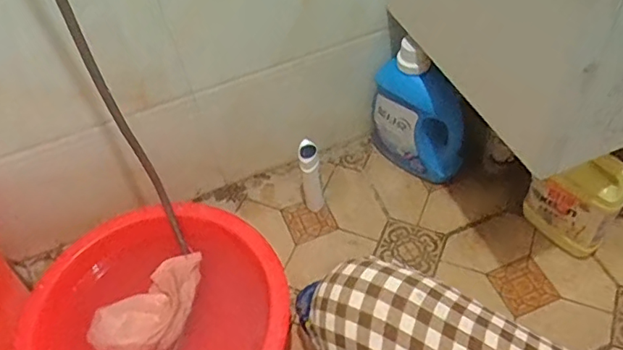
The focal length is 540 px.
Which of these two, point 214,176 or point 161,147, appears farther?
point 214,176

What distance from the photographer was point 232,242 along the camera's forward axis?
948 mm

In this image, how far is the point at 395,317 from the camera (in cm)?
41.9

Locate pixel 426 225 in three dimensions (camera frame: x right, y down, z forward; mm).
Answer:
(228, 101, 1079)

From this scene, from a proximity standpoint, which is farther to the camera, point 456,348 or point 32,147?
point 32,147

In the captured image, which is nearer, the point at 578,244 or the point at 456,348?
the point at 456,348

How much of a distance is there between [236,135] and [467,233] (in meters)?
0.49

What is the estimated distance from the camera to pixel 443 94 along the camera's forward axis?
95.5 cm

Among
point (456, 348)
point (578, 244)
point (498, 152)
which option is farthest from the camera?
point (498, 152)

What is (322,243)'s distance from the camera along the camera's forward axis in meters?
1.08

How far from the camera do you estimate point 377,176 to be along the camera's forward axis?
1.14 metres

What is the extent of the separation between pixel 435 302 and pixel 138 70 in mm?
658

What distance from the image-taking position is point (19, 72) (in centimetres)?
79.1

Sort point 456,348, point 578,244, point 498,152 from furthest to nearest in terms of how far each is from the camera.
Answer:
point 498,152
point 578,244
point 456,348

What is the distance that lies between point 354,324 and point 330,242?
654mm

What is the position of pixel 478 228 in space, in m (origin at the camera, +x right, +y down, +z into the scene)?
(0.325, 0.105, 1.057)

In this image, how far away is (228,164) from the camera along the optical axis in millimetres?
1141

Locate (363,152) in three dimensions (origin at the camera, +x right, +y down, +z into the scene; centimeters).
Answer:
(11.3, -4.8, 118.5)

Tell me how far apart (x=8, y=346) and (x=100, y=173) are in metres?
0.33

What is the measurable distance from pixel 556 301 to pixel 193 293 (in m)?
0.63

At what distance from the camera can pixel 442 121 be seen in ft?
3.24

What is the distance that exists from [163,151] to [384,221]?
45.3cm

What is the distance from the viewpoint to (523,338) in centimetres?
42.7
